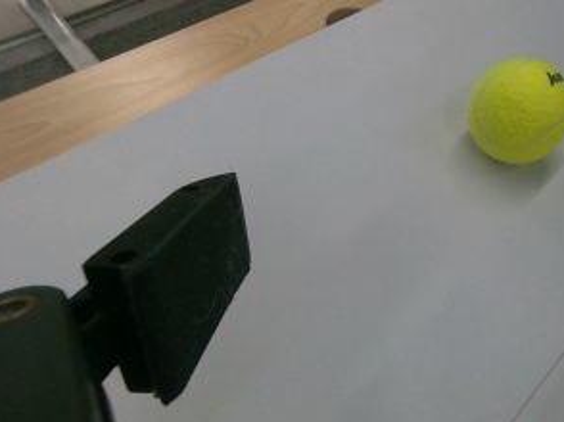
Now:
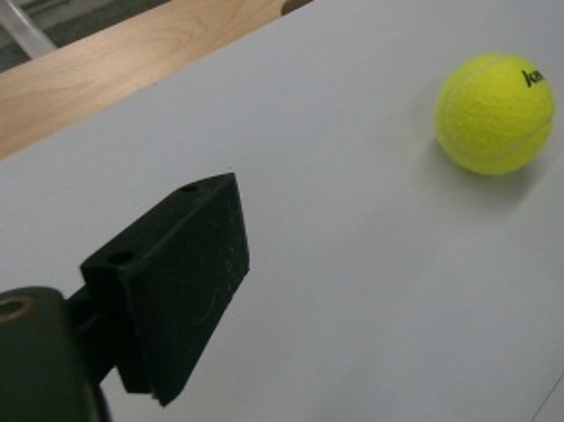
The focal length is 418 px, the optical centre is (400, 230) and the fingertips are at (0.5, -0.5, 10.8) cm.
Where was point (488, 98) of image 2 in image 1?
[517, 94]
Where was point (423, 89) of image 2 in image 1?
[454, 90]
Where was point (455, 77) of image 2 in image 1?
[488, 76]
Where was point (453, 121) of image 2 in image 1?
[485, 114]
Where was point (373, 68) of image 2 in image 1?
[409, 71]
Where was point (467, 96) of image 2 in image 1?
[498, 92]
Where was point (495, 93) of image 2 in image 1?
[523, 89]
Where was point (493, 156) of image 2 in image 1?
[520, 145]
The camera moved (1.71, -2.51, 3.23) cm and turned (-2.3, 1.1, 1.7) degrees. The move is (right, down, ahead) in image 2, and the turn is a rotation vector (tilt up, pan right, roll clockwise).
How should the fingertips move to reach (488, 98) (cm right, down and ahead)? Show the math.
Same point in image 1: (517, 94)
Lens distortion: small
With the camera's turn undone = (517, 94) rotated by (2.3, -1.1, -1.7) degrees = (506, 73)
Parallax in y = 73 - 98 = -25 px
Pixels from centre = 73 - 230 = -157 px
Depth = (focal length * move down - pixels from centre * move ahead) / parallax = (418 * (-2.51) - (-157) * 3.23) / (-25) = (-1049.18 - (-507.11)) / (-25) = -542.07 / (-25) = 21.7 cm
Right of the camera = (x - centre x) * depth / focal length = (488 - 400) * 21.7 / 418 = 4.6 cm
Down from the camera = (y - centre y) * depth / focal length = (98 - 230) * 21.7 / 418 = -6.9 cm
Offset = (right, down, depth) - fingertips = (4.6, -6.9, 21.7) - (0.5, -0.5, 10.8) = (4.1, -6.4, 10.9) cm
Is that point where the fingertips would close? no
